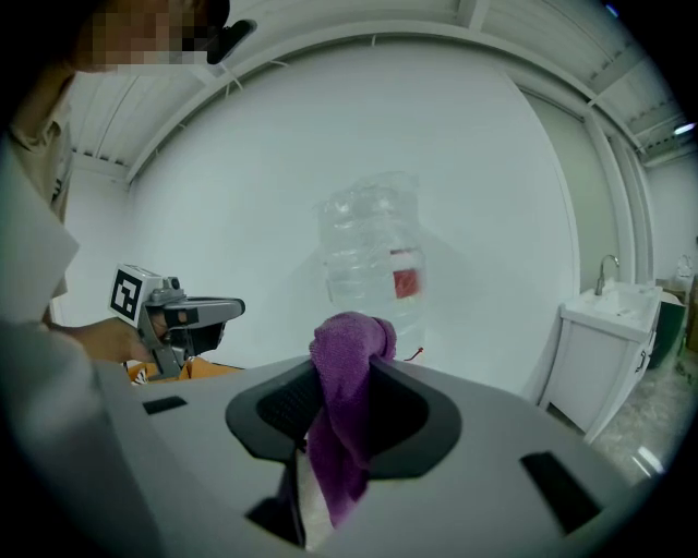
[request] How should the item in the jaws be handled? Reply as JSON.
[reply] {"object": "purple cloth", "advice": "Keep a steady grip and stop the loose end from snagging."}
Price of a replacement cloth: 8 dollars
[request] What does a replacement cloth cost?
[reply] A replacement cloth costs 8 dollars.
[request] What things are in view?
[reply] Purple cloth, grippers, clear plastic-like object, sink, faucet, person
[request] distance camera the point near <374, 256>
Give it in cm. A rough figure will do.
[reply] 34
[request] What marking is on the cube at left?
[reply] It has a black and white square marker, like a fiducial code.
